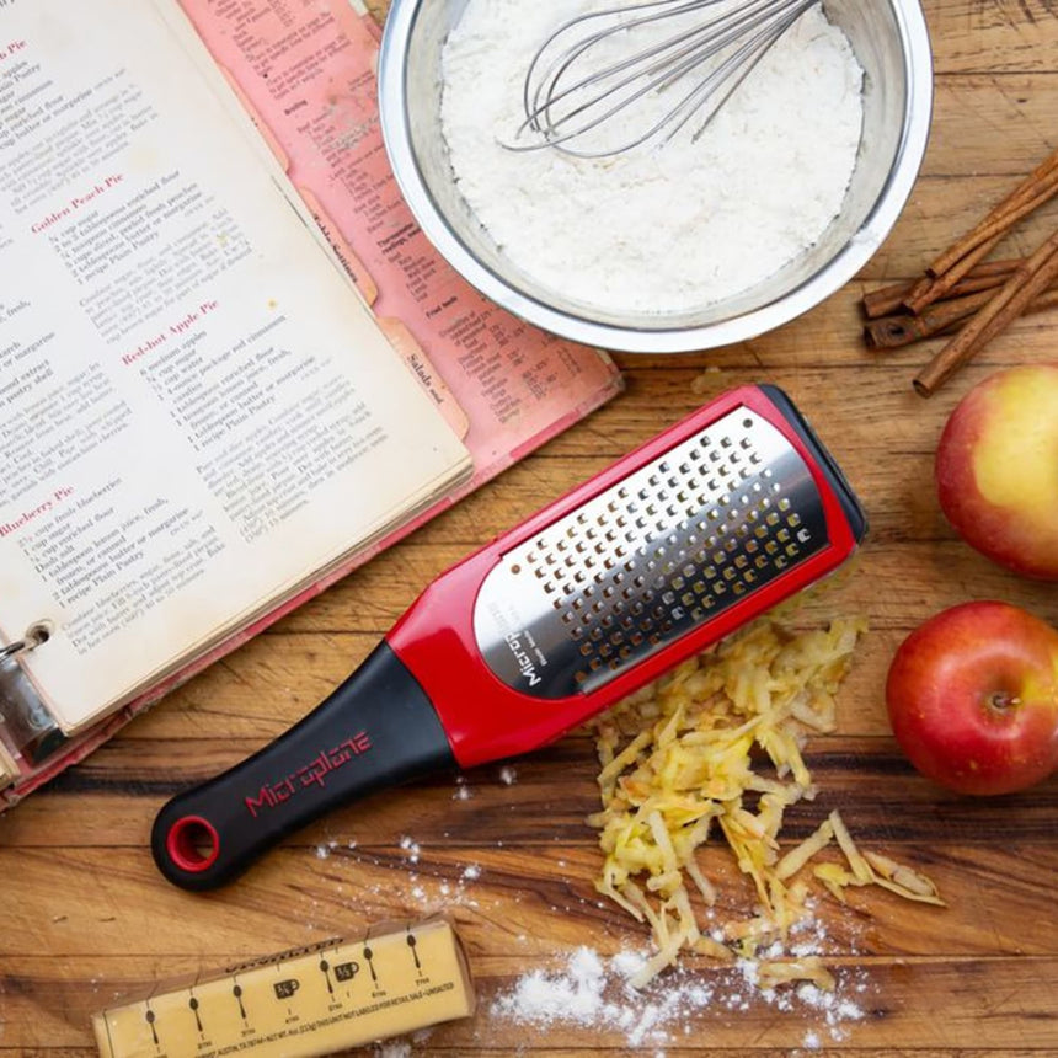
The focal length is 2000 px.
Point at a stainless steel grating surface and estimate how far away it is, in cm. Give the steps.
Location: (648, 559)
Edges: (486, 662), (803, 463)
Span in pixels = sqrt((803 - 486)^2 + (662 - 463)^2) = 374 px
Actual span: about 12.5 cm
Depth = focal length * actual span / span in pixels = 2000 * 12.5 / 374 = 66.8 cm
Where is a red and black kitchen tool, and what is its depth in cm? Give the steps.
Location: (550, 623)
Edges: (161, 864), (826, 450)
Span in pixels = sqrt((826 - 161)^2 + (864 - 450)^2) = 783 px
Actual span: about 26.3 cm
Depth = focal length * actual span / span in pixels = 2000 * 26.3 / 783 = 67.2 cm
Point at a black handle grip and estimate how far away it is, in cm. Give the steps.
Location: (304, 775)
Edges: (159, 866), (427, 699)
Span in pixels = sqrt((427 - 159)^2 + (866 - 699)^2) = 316 px
Actual span: about 10.8 cm
Depth = focal length * actual span / span in pixels = 2000 * 10.8 / 316 = 68.4 cm
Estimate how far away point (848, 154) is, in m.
0.679
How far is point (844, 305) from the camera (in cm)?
70.4
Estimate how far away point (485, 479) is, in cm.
70.6
